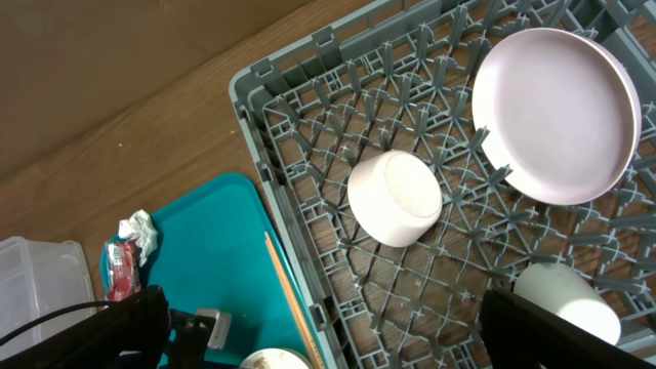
Measured at the fingertips, my distance to the white cup at <395, 194> is 11.1 inches.
